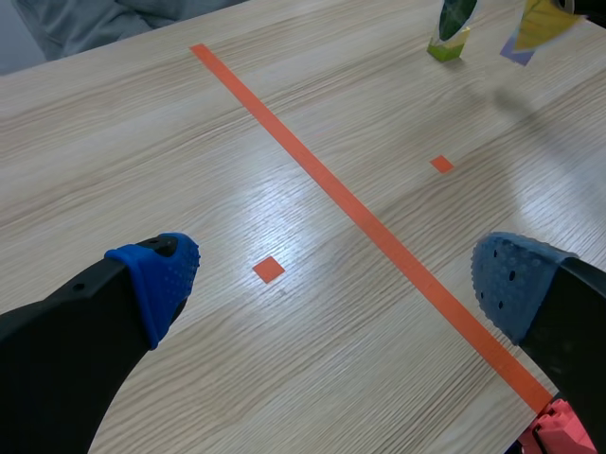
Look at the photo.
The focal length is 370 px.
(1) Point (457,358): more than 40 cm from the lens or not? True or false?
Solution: False.
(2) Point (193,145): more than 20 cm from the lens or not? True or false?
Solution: True.
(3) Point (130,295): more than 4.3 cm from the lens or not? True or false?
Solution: True.
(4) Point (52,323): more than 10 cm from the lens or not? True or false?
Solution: False.
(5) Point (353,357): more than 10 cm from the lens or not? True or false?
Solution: True.
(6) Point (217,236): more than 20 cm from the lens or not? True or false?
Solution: True.
